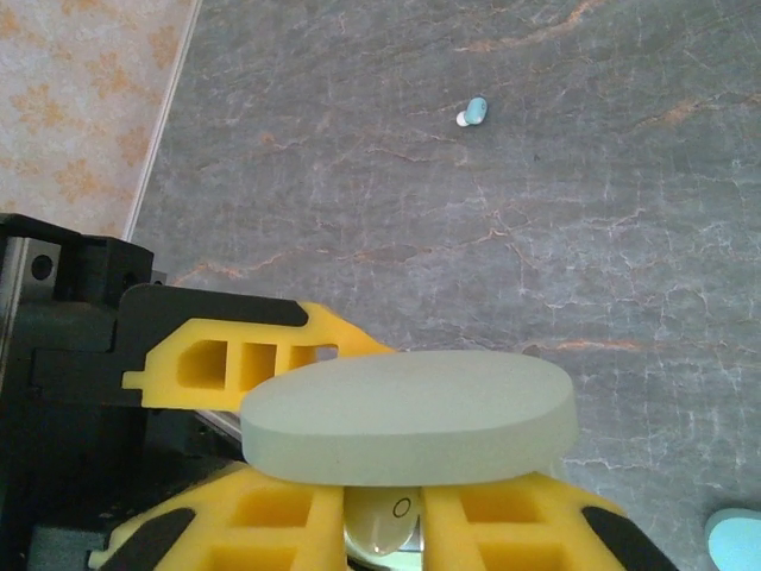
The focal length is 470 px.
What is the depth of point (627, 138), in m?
0.338
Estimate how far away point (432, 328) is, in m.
0.395
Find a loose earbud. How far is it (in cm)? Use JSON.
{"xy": [473, 112], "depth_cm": 38.1}
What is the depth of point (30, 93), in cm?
53.0
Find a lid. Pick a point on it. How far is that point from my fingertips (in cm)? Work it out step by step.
Where the fingertips would meet: at (387, 456), depth ≈ 9.3 cm
Lid: at (410, 416), depth ≈ 7.0 cm
Ahead = object depth - fingertip depth = 7.0 - 9.3 = -2.3 cm
Right of the fingertips ≈ 0.3 cm
Down from the fingertips ≈ -1.5 cm
Straight-line distance = sqrt(ahead^2 + right^2 + down^2) = sqrt((-2.3)^2 + 0.3^2 + (-1.5)^2) = 2.8 cm
